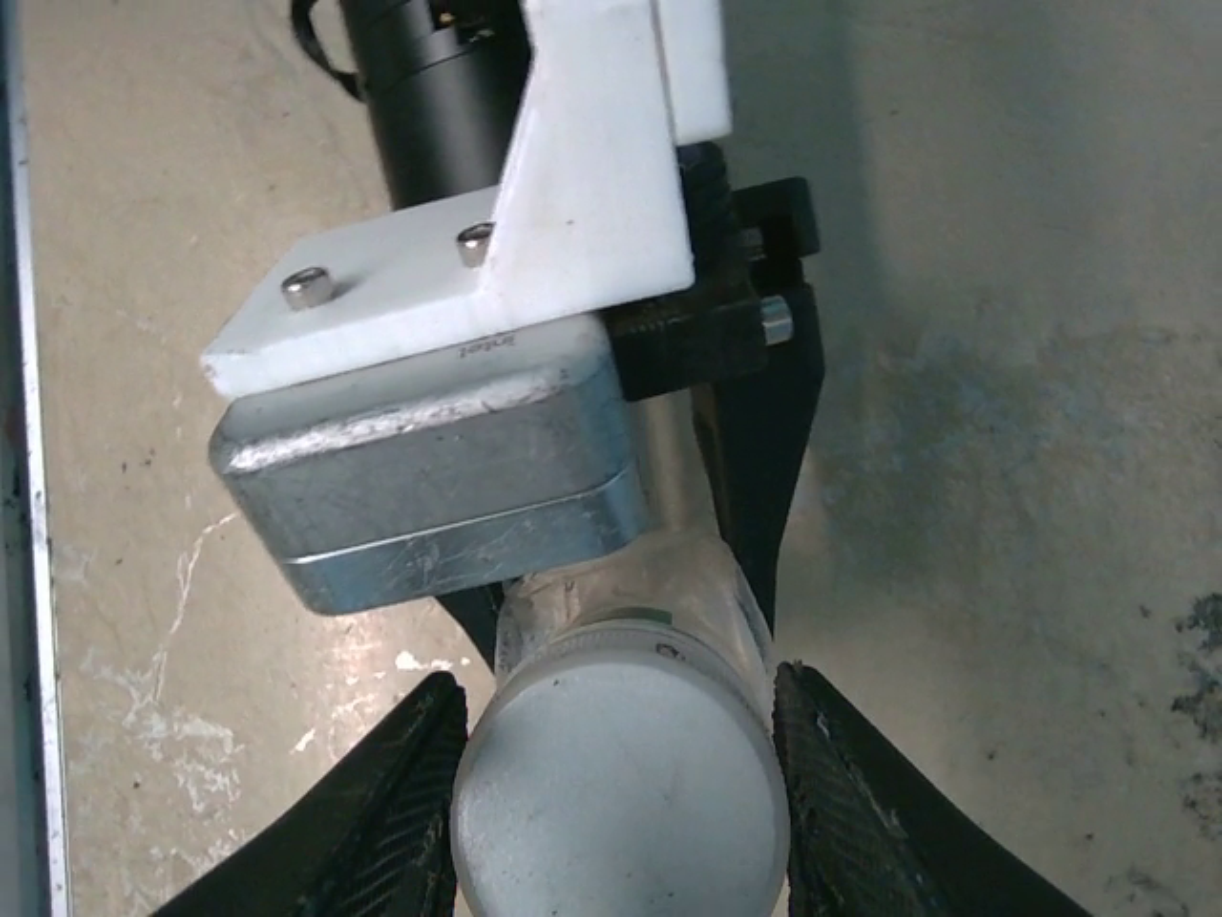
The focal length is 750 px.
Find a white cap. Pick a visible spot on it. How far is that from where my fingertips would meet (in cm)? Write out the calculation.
Where the fingertips would meet: at (622, 709), depth: about 9.6 cm
White cap: at (621, 812), depth: about 8.4 cm
Ahead = object depth - fingertip depth = 8.4 - 9.6 = -1.2 cm
Right of the fingertips: about 0.0 cm
Down from the fingertips: about 0.8 cm
Straight-line distance = sqrt(ahead^2 + right^2 + down^2) = sqrt((-1.2)^2 + 0.0^2 + 0.8^2) = 1.4 cm
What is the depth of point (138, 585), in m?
0.261
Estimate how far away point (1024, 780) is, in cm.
23.1
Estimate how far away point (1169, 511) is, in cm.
23.2
